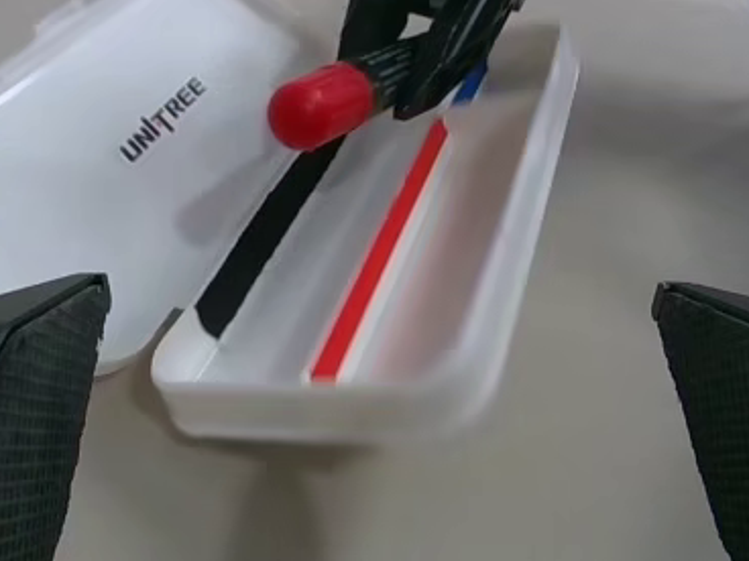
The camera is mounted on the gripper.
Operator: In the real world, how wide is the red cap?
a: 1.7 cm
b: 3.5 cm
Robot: a
